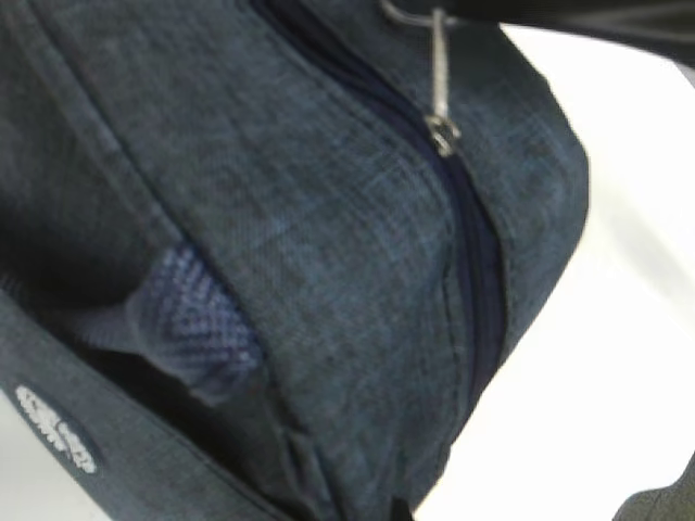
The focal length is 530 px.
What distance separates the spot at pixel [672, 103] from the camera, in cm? About 46.3 cm.
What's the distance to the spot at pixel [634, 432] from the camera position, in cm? It's about 33.9 cm away.
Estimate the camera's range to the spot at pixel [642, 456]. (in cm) 33.7 cm.
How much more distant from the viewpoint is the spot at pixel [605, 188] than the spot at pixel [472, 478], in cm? Just about 10.8 cm.
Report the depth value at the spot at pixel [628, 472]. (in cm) 33.0 cm from the camera.
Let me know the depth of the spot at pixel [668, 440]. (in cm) It's 34.8 cm away.
